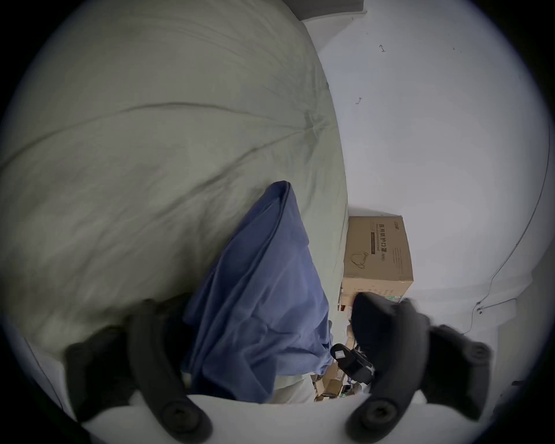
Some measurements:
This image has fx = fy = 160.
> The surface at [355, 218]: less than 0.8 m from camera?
no
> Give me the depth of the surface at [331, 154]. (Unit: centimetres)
approx. 48.6 cm
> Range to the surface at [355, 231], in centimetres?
approx. 120.4 cm
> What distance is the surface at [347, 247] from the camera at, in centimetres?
approx. 112.8 cm
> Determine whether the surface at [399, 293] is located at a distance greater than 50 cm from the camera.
yes
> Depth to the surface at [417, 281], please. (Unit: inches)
approx. 60.9 in
